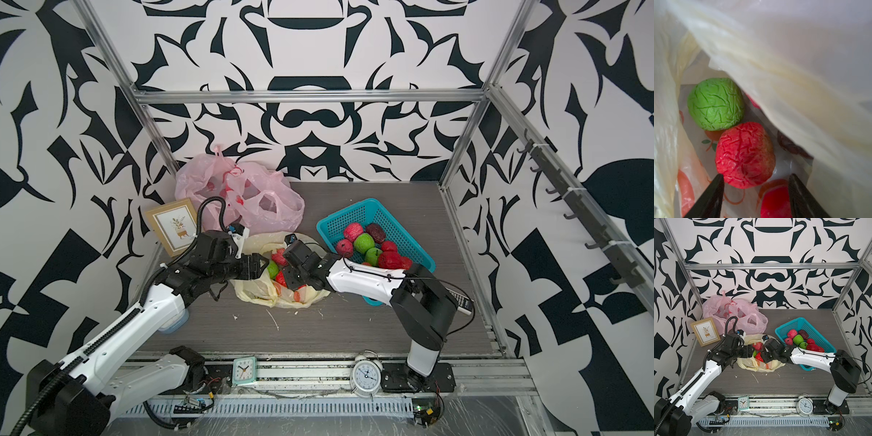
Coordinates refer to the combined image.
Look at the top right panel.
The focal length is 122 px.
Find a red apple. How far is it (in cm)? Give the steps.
Pixel: (744, 154)
Edges: (715, 163), (773, 148)
Size in the image = sqrt((773 - 715)**2 + (163 - 148)**2) = 60 px
Real size ~ 5.6 cm
Depth = focal length * real size / size in the image = 122 * 5.6 / 60 = 11.4 cm
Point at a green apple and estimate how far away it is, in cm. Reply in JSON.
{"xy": [716, 106], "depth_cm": 12.0}
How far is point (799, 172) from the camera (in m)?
0.15
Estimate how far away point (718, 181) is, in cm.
8.2
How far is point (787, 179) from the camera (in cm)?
14.8
